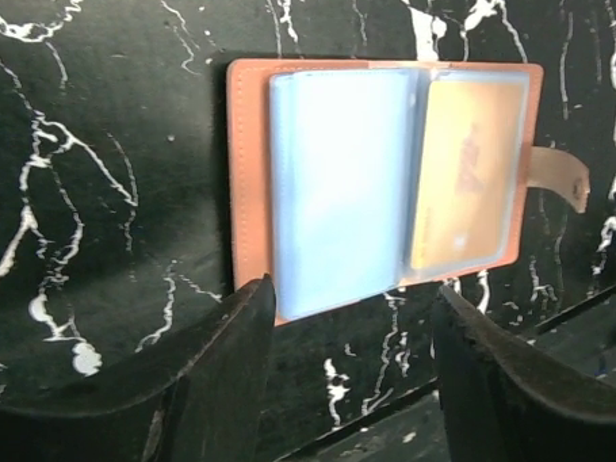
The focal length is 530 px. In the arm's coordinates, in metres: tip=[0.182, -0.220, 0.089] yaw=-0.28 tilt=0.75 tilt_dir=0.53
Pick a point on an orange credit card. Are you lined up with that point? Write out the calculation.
Orange credit card: at (473, 122)
Going straight down, the gripper lands at: (260, 225)
Gap right in the picture ≈ 0.100 m
Gap up in the picture ≈ 0.031 m
Picture right, in the arm's axes = (cos(yaw), sin(yaw)) = (cos(-0.28), sin(-0.28)) = (0.961, -0.276)
Picture up, in the arm's axes = (-sin(yaw), cos(yaw)) = (0.276, 0.961)
Move = gap right × picture right + gap up × picture up = 0.100 × (0.961, -0.276) + 0.031 × (0.276, 0.961) = (0.105, 0.002) m
Target = tip + move = (0.182, -0.220) + (0.105, 0.002) = (0.287, -0.218) m
Distance to move = √(0.105² + 0.002²) = 0.105 m
Lined up (within 0.02 m)? 0.105 ≥ 0.02, so no
